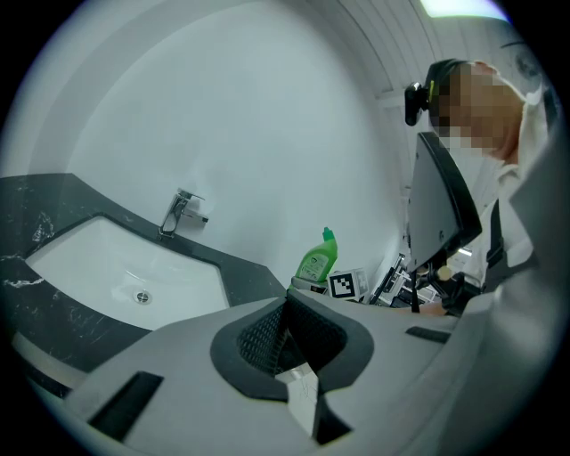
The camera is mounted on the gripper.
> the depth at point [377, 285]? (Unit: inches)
108.0 in
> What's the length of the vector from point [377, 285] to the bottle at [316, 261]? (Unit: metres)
3.446 m
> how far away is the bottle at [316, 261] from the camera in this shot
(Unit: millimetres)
370 mm
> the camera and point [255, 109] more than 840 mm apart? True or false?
False
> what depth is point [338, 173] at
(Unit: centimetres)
85.2 cm
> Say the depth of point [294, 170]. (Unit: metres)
0.660 m
